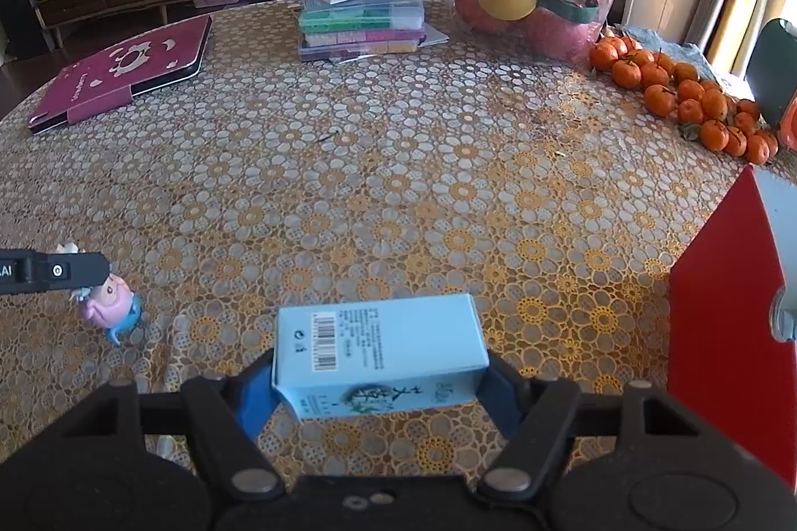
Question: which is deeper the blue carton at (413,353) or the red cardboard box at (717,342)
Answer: the red cardboard box

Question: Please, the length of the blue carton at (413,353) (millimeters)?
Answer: 63 millimetres

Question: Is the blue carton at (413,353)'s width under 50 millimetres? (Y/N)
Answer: Y

